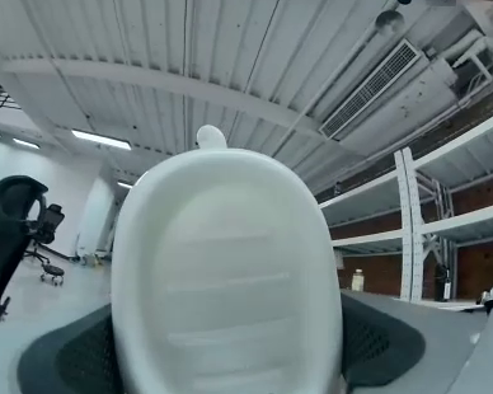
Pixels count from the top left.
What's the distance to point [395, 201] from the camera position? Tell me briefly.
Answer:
Depth: 1.47 metres.
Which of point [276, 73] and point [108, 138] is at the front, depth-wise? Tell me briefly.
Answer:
point [276, 73]
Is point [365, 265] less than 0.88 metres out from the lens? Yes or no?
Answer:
No.
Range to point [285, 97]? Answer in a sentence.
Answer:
The camera is 1.89 metres from point [285, 97].
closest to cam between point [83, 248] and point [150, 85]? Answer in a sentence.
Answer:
Point [150, 85] is nearer the lens.
